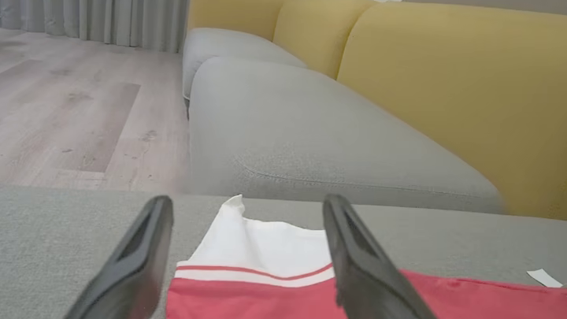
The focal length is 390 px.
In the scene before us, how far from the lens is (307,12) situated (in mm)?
2181

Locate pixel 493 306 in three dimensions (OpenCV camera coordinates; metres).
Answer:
(0.167, 0.118, 0.316)

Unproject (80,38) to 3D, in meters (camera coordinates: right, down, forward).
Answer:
(-1.795, -1.073, 3.266)

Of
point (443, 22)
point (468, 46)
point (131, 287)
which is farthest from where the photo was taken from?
point (443, 22)

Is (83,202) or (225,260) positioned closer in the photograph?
(225,260)

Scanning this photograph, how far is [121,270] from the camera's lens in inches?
2.98

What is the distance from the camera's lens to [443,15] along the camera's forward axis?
1.172 m

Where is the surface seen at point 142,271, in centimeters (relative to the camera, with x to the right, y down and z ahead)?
(-3.0, 2.4, 7.8)

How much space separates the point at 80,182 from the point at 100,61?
1.824 meters

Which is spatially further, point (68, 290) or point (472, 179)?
point (472, 179)

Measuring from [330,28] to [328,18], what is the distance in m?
0.064

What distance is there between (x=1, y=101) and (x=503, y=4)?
1953mm

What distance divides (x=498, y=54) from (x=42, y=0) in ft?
11.689

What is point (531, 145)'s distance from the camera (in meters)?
0.790

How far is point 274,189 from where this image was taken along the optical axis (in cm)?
61.0

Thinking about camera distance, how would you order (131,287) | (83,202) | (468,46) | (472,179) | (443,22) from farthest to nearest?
(443,22) > (468,46) > (472,179) > (83,202) > (131,287)

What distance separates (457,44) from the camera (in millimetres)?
1039

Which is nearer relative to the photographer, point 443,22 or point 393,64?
point 443,22

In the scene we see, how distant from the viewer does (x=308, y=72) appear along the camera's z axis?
1.533 metres

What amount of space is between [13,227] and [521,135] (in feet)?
2.873

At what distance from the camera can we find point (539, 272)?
1.317ft

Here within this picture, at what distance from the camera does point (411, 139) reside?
879mm

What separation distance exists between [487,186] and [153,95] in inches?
69.58
